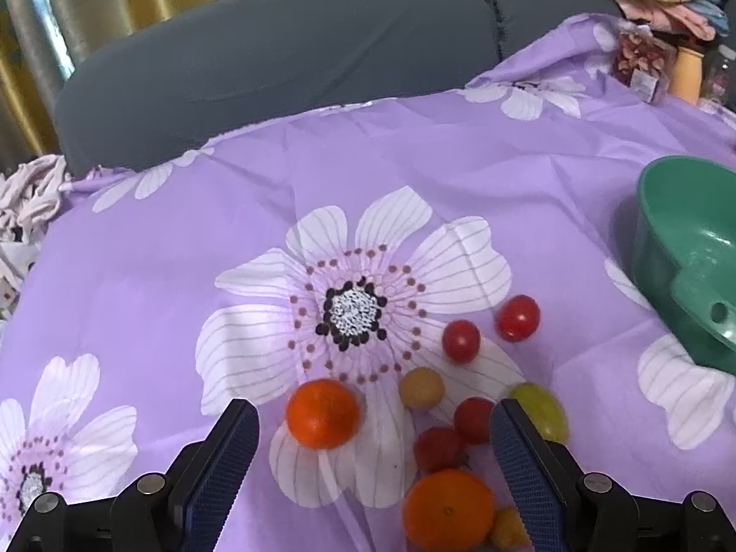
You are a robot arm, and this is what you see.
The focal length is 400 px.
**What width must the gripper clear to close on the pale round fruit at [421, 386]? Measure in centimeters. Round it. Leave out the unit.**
3

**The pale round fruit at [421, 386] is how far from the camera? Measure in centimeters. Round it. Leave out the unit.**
23

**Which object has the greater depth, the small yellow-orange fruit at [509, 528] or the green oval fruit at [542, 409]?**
green oval fruit

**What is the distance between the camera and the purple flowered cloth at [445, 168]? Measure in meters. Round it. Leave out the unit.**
0.39

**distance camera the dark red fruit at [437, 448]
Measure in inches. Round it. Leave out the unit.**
8

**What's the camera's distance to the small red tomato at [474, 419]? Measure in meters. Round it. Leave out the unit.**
0.21

